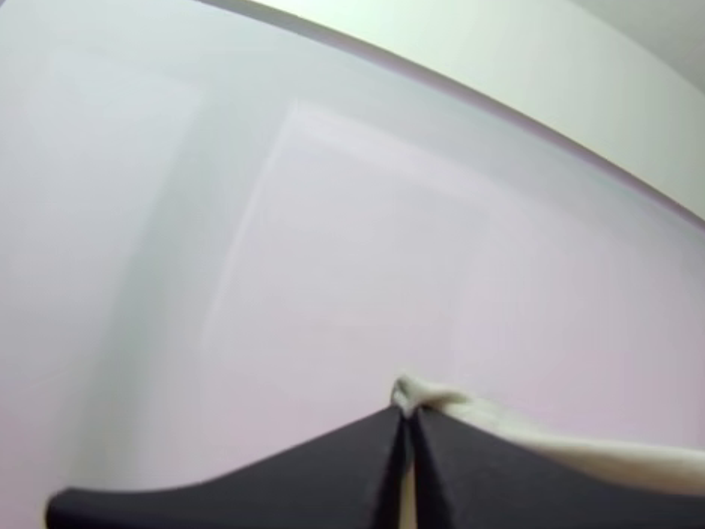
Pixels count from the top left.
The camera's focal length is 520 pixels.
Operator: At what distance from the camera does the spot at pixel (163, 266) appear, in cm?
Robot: 71.2 cm
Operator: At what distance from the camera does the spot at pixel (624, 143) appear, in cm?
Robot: 91.4 cm
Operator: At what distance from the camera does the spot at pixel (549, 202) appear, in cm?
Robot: 87.3 cm
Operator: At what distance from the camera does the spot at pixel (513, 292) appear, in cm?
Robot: 82.2 cm
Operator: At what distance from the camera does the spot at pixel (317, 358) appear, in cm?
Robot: 73.5 cm
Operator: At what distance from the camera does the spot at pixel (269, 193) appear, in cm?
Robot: 76.9 cm
